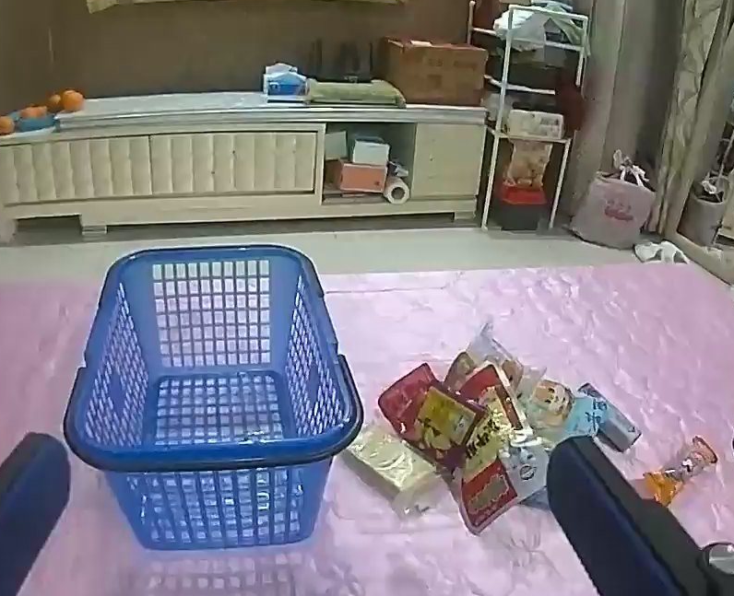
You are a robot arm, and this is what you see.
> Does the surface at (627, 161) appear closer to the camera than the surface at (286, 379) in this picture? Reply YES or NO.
NO
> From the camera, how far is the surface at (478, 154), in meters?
About 1.90 metres
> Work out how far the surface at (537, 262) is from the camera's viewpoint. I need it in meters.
About 1.81 metres
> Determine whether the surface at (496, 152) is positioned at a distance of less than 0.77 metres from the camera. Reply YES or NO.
NO
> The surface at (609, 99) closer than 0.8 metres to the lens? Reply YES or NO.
NO
